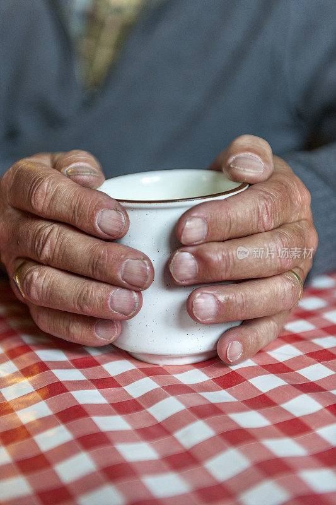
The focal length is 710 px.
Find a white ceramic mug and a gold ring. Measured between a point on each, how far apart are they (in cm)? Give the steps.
White ceramic mug: at (159, 242), depth ≈ 35.5 cm
Gold ring: at (300, 283), depth ≈ 40.3 cm
Gap in the image plane ≈ 8.3 cm
Depth gap = 40.3 - 35.5 = 4.8 cm
Distance = sqrt(gap in the image plane^2 + depth gap^2) = sqrt(8.3^2 + 4.8^2) = 9.6 cm
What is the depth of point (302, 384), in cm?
36.4
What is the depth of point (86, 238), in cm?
37.8
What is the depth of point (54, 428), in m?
0.339
